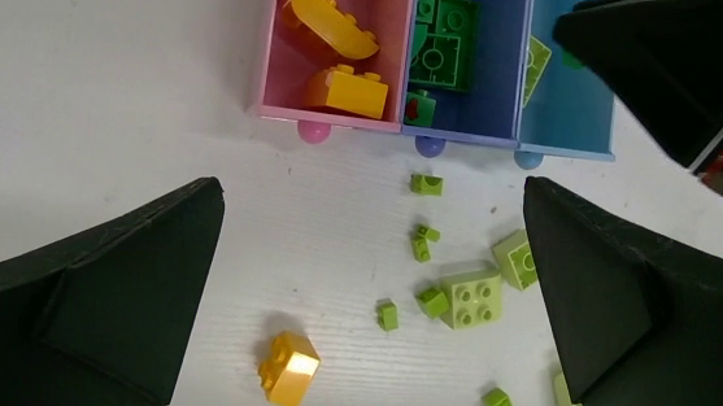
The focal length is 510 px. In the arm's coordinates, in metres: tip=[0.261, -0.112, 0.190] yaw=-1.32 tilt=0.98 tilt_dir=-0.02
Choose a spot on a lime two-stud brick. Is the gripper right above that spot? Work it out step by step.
Lime two-stud brick: pixel (496, 401)
Where the gripper would land: (272, 171)
Offset right in the picture ~ 0.160 m
Offset up in the picture ~ -0.171 m
Picture right, in the arm's axes = (cos(yaw), sin(yaw)) = (cos(-1.32), sin(-1.32)) = (0.248, -0.969)
Picture up, in the arm's axes = (-sin(yaw), cos(yaw)) = (0.969, 0.248)
Move = offset right * picture right + offset up * picture up = 0.160 * (0.248, -0.969) + (-0.171) * (0.969, 0.248) = (-0.126, -0.197) m
Target = tip + move = (0.261, -0.112) + (-0.126, -0.197) = (0.135, -0.309) m
Length of the move = sqrt((-0.126)**2 + (-0.197)**2) = 0.234 m
Lined up (within 0.02 m)? 0.234 >= 0.02, so no
